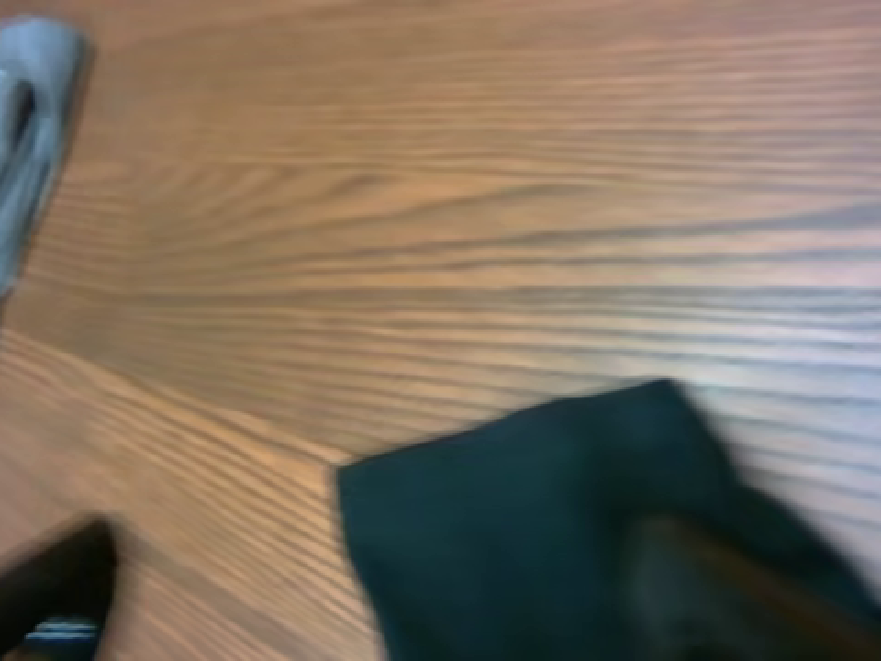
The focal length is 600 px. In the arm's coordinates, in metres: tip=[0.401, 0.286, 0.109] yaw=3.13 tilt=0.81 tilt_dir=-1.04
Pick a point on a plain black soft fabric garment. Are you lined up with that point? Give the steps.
Plain black soft fabric garment: at (500, 513)
Going straight down, the gripper lands at: (546, 512)
Gap right in the image ≈ -0.016 m
Gap up in the image ≈ 0.000 m
Image right, in the arm's axes = (cos(yaw), sin(yaw)) = (cos(3.13), sin(3.13)) = (-1.000, 0.012)
Image up, in the arm's axes = (-sin(yaw), cos(yaw)) = (-0.012, -1.000)
Move = gap right × image right + gap up × image up = -0.016 × (-1.000, 0.012) + 0.000 × (-0.012, -1.000) = (0.016, 0.000) m
Goal = tip + move = (0.401, 0.286) + (0.016, 0.000) = (0.417, 0.286) m
Length of the move = √(0.016² + 0.000²) = 0.016 m
Lined up (within 0.02 m)? 0.016 < 0.02, so yes
